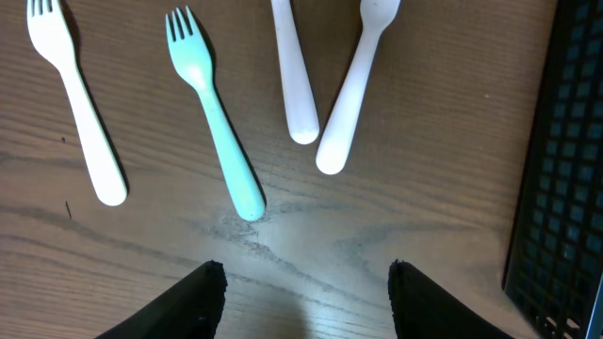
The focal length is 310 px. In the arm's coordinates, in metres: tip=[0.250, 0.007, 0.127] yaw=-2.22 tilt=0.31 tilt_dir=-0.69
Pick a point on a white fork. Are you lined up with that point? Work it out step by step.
White fork: pixel (47, 24)
Where the gripper would land: (300, 188)
Offset right in the image: about -0.172 m
Offset up in the image: about 0.114 m
Image right, in the arm's axes = (cos(yaw), sin(yaw)) = (cos(-2.22), sin(-2.22)) = (-0.605, -0.797)
Image up, in the arm's axes = (-sin(yaw), cos(yaw)) = (0.797, -0.605)
Move = offset right * image right + offset up * image up = -0.172 * (-0.605, -0.797) + 0.114 * (0.797, -0.605) = (0.195, 0.068) m
Target = tip + move = (0.250, 0.007) + (0.195, 0.068) = (0.445, 0.075) m
Distance to move = sqrt(0.195^2 + 0.068^2) = 0.207 m
Lined up (within 0.02 m)? 0.207 >= 0.02, so no
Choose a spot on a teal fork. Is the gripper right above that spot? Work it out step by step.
Teal fork: pixel (189, 53)
Where the gripper would land: (300, 188)
Offset right in the image: about -0.075 m
Offset up in the image: about 0.096 m
Image right, in the arm's axes = (cos(yaw), sin(yaw)) = (cos(-2.22), sin(-2.22)) = (-0.605, -0.797)
Image up, in the arm's axes = (-sin(yaw), cos(yaw)) = (0.797, -0.605)
Move = offset right * image right + offset up * image up = -0.075 * (-0.605, -0.797) + 0.096 * (0.797, -0.605) = (0.122, 0.002) m
Target = tip + move = (0.250, 0.007) + (0.122, 0.002) = (0.372, 0.009) m
Distance to move = sqrt(0.122^2 + 0.002^2) = 0.122 m
Lined up (within 0.02 m)? 0.122 >= 0.02, so no
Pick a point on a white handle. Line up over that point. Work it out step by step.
White handle: pixel (300, 107)
Where the gripper would land: (300, 188)
Offset right in the image: about 0.000 m
Offset up in the image: about 0.060 m
Image right, in the arm's axes = (cos(yaw), sin(yaw)) = (cos(-2.22), sin(-2.22)) = (-0.605, -0.797)
Image up, in the arm's axes = (-sin(yaw), cos(yaw)) = (0.797, -0.605)
Move = offset right * image right + offset up * image up = 0.000 * (-0.605, -0.797) + 0.060 * (0.797, -0.605) = (0.048, -0.036) m
Target = tip + move = (0.250, 0.007) + (0.048, -0.036) = (0.298, -0.029) m
Distance to move = sqrt(0.048^2 + (-0.036)^2) = 0.060 m
Lined up to begin with (within 0.02 m)? 0.060 >= 0.02, so no
